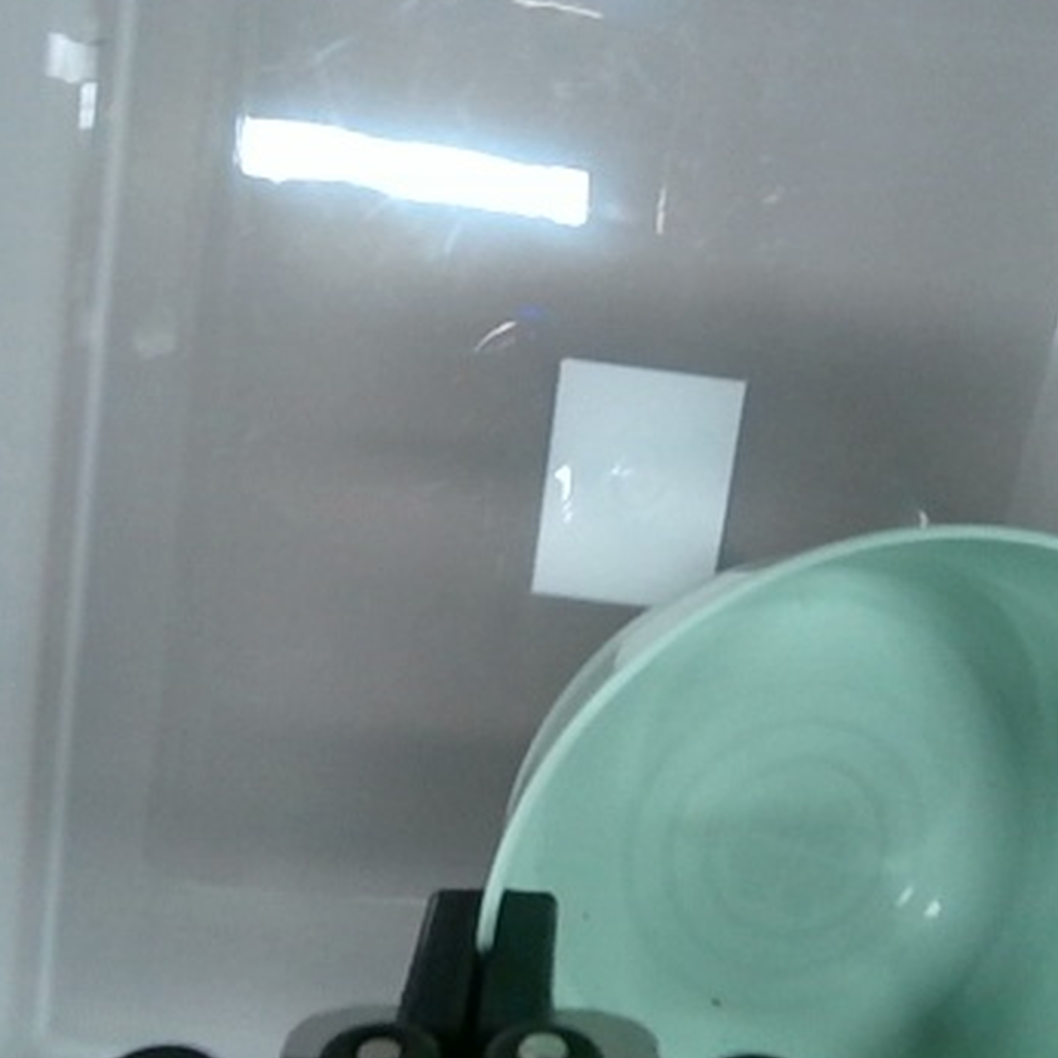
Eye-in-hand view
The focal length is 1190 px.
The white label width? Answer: 0.035 m.
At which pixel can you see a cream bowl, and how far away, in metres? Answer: There isn't a cream bowl in this view.
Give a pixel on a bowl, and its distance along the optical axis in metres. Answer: (955, 866), 0.223 m
